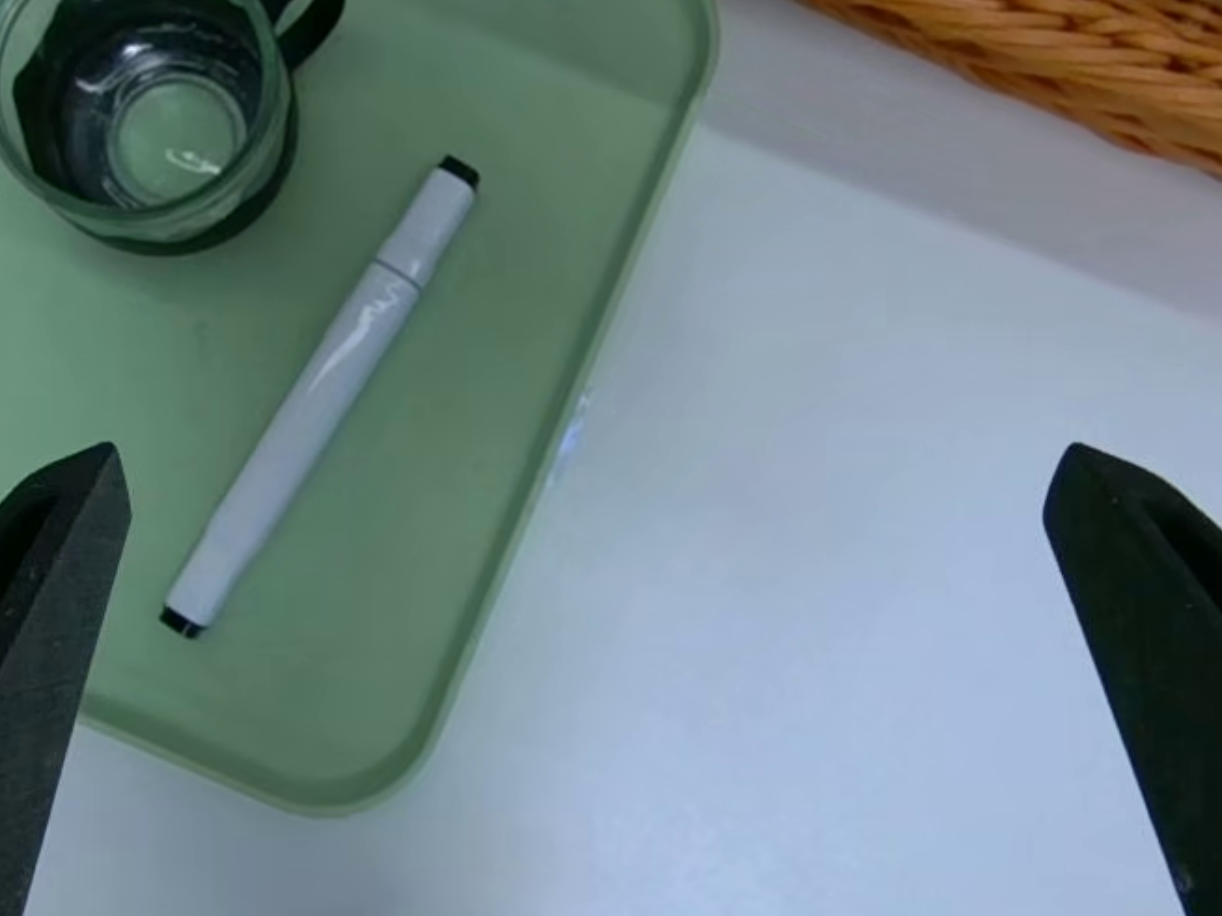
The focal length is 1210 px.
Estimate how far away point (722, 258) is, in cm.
35.2
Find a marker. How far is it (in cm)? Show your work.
Position in the image: (398, 275)
Opposite edges: (174, 627), (467, 166)
Span in pixels = √((467 − 174)² + (627 − 166)²) = 546 px
Actual span ≈ 15.1 cm
Depth = focal length × actual span / span in pixels = 1210 × 15.1 / 546 = 33.5 cm
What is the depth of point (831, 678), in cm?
34.5
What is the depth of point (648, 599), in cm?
34.7
